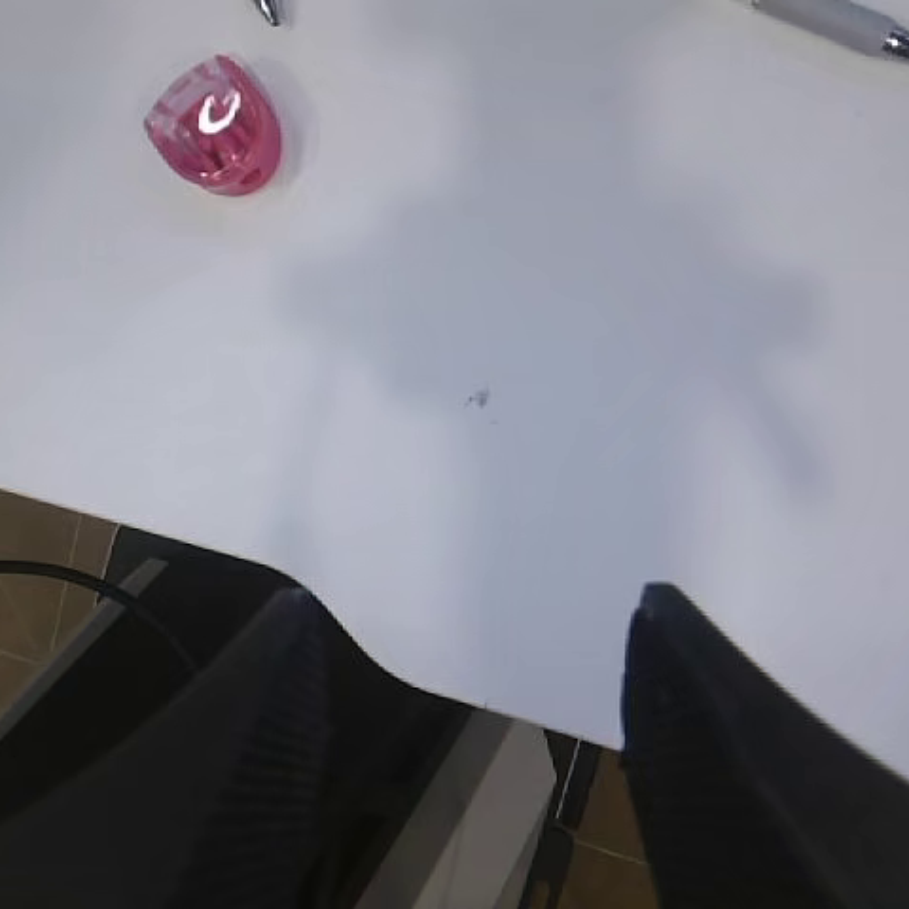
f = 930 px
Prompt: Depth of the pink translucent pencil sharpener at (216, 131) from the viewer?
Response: approximately 0.295 m

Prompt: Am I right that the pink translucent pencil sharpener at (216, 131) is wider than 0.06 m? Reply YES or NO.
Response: NO

